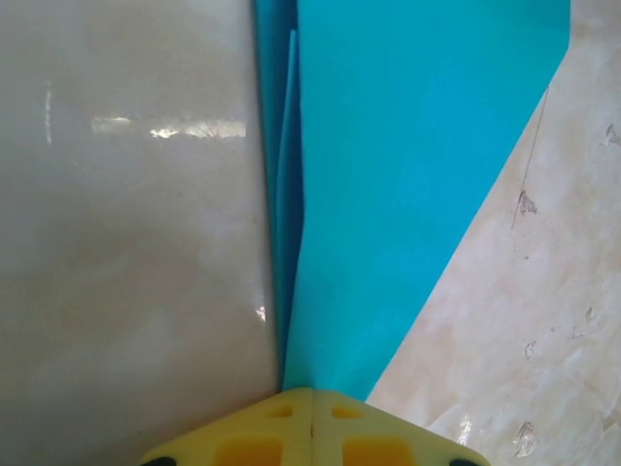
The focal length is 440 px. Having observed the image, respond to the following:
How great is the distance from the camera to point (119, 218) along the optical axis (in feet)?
0.210

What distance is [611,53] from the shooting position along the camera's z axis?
13.8cm

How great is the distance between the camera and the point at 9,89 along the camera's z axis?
0.054m

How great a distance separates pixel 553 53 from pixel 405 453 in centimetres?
10.8

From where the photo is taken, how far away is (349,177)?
87mm

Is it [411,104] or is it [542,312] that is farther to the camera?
[542,312]

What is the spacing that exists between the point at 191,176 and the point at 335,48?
0.112 feet

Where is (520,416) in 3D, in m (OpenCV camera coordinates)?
(0.078, 0.068, 0.159)

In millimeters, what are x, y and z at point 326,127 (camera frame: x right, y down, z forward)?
(3, -19, 81)

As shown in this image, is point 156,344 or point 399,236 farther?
point 399,236

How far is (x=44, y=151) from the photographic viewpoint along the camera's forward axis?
0.057 metres

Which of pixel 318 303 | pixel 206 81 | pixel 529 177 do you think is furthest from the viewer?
pixel 529 177

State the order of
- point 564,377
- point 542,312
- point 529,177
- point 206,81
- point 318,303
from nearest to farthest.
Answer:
point 206,81, point 318,303, point 529,177, point 542,312, point 564,377

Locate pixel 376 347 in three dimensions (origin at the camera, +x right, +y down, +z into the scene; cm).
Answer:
(1.5, 2.6, 10.1)

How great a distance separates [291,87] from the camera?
7.5cm

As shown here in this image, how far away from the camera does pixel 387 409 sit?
0.365 feet

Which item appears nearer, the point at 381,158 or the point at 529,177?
the point at 381,158

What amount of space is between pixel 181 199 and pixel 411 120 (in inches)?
2.01

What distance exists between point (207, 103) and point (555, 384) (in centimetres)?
17.4

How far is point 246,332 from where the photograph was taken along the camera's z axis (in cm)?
8.1

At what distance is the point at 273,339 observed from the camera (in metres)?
0.085

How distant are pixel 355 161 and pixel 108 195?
0.045 metres
